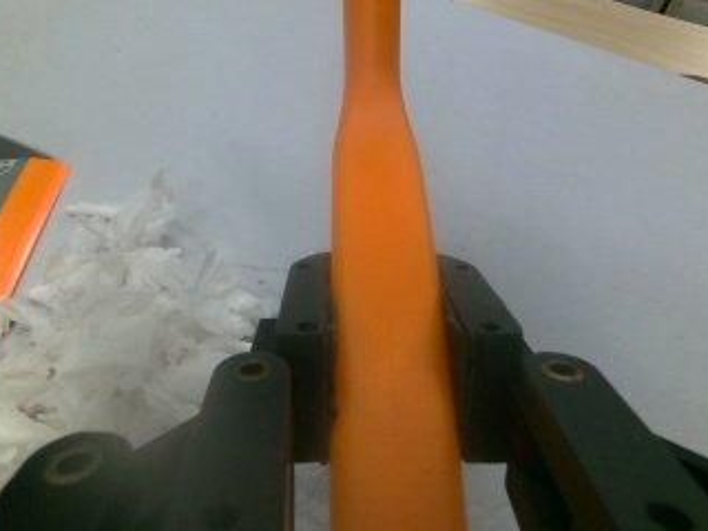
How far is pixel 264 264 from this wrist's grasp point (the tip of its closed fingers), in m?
0.084

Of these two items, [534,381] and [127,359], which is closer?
[534,381]

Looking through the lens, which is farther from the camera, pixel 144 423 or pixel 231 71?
pixel 231 71

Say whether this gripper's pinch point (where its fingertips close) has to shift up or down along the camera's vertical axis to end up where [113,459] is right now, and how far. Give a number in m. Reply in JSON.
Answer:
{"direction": "down", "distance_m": 0.017}

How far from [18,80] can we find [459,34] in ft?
0.812

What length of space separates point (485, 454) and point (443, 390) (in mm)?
12

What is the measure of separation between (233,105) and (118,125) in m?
0.057

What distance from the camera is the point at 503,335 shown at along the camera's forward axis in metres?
0.076

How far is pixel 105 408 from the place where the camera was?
5.98 inches

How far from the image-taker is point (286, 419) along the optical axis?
6.0 cm

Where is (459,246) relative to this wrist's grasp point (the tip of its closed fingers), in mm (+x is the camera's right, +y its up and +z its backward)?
(37, 14, -80)

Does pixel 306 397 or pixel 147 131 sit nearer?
pixel 306 397

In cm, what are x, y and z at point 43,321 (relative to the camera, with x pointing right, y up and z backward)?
(-11.3, -2.0, -17.0)

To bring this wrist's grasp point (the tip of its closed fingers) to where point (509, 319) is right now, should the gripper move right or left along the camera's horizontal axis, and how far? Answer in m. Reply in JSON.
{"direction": "right", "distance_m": 0.021}

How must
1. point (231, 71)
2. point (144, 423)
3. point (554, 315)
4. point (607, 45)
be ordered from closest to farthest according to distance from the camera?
point (144, 423), point (554, 315), point (231, 71), point (607, 45)

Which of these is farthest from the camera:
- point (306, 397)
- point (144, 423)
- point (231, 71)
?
point (231, 71)

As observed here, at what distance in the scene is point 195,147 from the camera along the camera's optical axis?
0.735ft

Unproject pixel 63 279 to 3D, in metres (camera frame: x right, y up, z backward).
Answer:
(-0.111, -0.005, -0.179)

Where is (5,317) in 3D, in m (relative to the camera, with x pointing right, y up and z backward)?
(-0.128, -0.019, -0.172)

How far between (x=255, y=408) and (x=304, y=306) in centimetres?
2.7

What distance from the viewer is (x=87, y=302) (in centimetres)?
17.2

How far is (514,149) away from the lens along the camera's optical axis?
0.737 feet

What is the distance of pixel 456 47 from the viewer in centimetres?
27.2

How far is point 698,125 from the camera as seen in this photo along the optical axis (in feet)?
0.772

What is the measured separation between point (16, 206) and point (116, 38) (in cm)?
13.4

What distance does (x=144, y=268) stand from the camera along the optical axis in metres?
0.179
